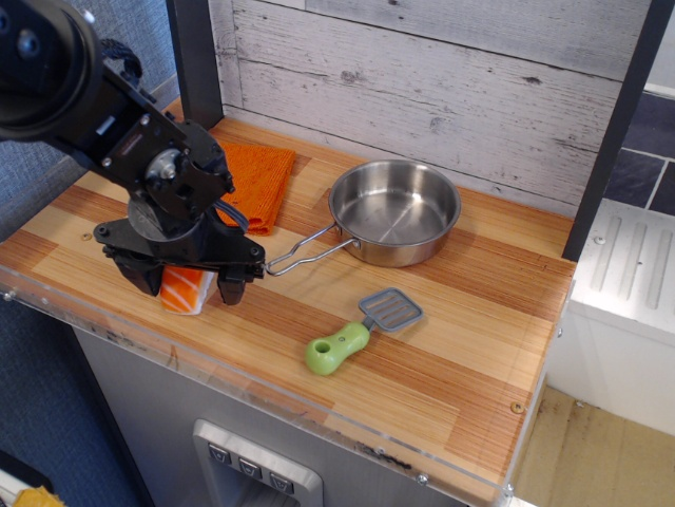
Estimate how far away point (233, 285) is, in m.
0.393
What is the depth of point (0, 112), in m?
0.198
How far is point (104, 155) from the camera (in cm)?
24.6
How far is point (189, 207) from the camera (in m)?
0.312
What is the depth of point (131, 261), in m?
0.390
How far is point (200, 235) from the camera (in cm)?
37.1
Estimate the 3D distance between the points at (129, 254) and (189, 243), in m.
0.060
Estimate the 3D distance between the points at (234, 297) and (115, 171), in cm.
17.2
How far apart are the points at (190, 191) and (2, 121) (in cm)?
11.4
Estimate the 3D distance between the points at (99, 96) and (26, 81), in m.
0.039
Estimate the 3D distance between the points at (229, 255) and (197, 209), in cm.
6.5
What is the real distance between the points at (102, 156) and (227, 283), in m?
0.157
